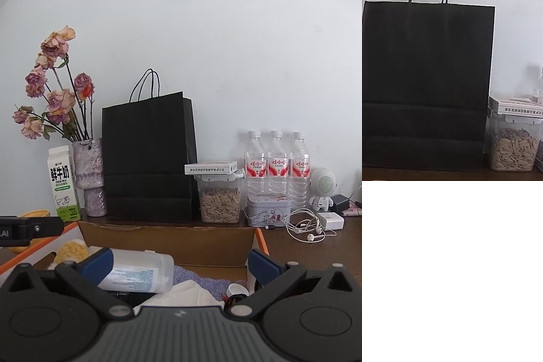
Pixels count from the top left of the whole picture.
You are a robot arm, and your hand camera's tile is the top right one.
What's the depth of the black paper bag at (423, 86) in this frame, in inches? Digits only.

19.1

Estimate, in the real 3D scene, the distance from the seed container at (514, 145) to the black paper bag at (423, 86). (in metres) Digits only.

0.214

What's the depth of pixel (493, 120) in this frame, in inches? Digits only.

20.1

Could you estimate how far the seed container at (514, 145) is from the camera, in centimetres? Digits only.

50.4

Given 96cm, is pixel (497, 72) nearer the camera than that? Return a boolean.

True

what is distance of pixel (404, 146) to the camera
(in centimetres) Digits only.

48.9

